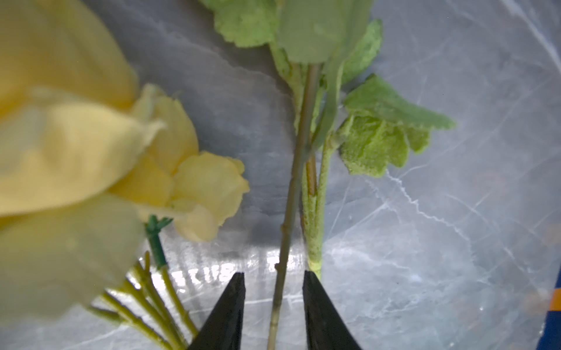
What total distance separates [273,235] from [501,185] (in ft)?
0.501

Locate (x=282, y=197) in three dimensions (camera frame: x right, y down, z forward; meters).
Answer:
(0.004, 0.013, 0.104)

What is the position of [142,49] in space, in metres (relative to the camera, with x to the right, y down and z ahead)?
(-0.052, -0.045, 0.078)

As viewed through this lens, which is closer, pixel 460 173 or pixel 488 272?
pixel 460 173

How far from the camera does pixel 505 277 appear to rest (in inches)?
5.83

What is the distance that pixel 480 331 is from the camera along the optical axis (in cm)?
15.7

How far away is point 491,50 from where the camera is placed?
0.108m

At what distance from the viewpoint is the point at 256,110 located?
0.301ft

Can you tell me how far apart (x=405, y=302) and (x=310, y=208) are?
106mm

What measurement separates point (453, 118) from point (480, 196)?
0.056m

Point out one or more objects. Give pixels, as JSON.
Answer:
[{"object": "stem", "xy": [289, 212]}]

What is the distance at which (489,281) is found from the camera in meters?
0.146

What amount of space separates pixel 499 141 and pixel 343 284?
0.416 ft

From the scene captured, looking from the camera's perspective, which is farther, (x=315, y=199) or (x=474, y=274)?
(x=474, y=274)

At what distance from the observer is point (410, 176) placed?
0.379 feet

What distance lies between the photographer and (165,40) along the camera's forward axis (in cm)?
7.9

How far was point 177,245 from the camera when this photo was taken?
0.100m

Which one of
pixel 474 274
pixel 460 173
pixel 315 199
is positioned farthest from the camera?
pixel 474 274
